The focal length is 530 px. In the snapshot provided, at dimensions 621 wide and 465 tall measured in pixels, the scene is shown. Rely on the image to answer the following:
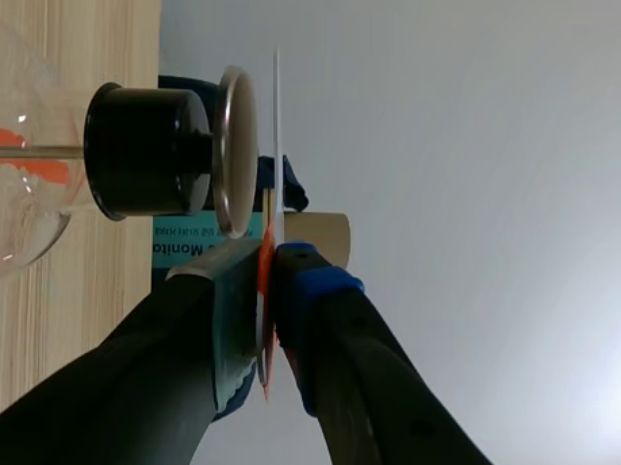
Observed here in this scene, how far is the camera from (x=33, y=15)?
32.2 cm

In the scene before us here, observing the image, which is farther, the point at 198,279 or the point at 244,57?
the point at 244,57

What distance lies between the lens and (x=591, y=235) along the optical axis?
1.194m

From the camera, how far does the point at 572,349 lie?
55.64 inches

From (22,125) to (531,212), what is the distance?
1081mm

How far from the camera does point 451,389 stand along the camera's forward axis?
5.098 feet

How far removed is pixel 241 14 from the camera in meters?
0.955

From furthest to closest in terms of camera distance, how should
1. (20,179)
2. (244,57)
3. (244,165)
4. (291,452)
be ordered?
(291,452) > (244,57) > (20,179) > (244,165)

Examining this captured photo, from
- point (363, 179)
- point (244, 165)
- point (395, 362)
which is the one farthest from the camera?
point (363, 179)

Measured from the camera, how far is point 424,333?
4.642 ft

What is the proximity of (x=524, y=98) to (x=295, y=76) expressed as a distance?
446mm

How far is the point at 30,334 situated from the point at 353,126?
2.765 ft

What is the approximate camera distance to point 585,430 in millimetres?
1636

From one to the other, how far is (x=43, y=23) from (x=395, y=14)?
0.741m

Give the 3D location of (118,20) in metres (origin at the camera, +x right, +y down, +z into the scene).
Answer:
(-0.160, -0.176, 0.445)

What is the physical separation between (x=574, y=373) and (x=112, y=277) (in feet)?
4.703

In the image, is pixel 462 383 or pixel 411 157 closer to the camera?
pixel 411 157

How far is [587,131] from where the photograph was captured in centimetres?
105.6

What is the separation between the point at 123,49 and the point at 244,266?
411 millimetres

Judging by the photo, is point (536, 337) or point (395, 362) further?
point (536, 337)

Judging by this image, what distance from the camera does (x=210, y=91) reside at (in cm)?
69.6

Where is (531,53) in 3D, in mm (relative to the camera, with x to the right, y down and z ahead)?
(409, -333, 977)

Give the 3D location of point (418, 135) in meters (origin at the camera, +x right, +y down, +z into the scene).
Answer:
(0.220, -0.196, 1.077)
